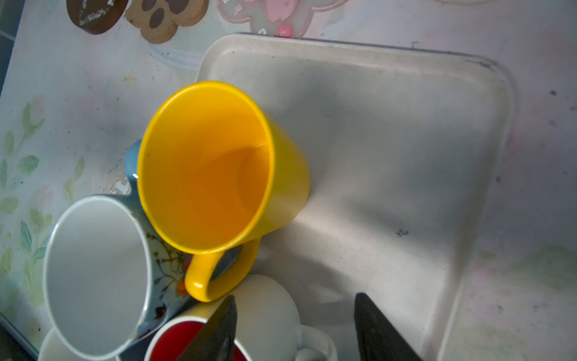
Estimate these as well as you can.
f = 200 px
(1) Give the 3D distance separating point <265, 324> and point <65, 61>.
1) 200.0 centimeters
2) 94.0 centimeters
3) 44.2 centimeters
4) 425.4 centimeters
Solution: 3) 44.2 centimeters
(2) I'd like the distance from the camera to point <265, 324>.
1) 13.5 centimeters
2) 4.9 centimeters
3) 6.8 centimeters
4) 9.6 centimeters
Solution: 1) 13.5 centimeters
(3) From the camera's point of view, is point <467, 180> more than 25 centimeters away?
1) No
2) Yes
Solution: 1) No
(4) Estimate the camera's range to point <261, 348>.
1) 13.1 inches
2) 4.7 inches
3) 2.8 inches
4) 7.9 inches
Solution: 2) 4.7 inches
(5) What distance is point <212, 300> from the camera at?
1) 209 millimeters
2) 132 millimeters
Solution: 2) 132 millimeters
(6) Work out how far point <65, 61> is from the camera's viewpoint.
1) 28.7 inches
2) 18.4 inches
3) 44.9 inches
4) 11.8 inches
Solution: 4) 11.8 inches
